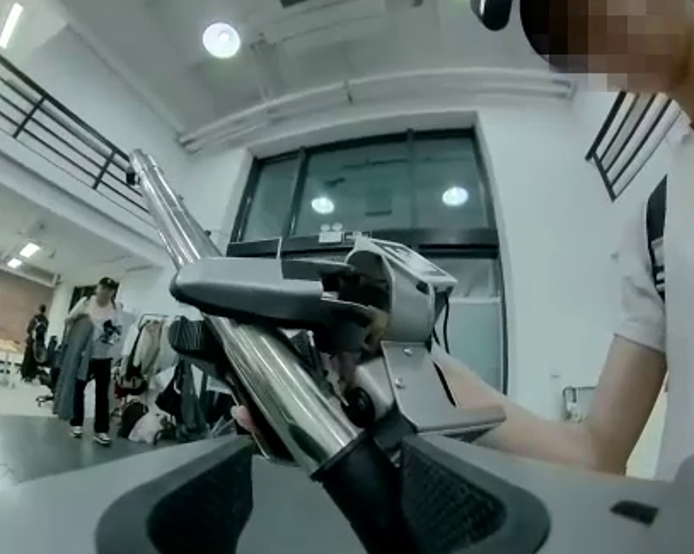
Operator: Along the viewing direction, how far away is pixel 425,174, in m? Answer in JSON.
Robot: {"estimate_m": 3.444}
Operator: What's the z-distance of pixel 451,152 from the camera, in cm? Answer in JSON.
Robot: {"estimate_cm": 346.4}
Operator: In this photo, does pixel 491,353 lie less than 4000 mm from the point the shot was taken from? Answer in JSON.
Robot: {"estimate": true}
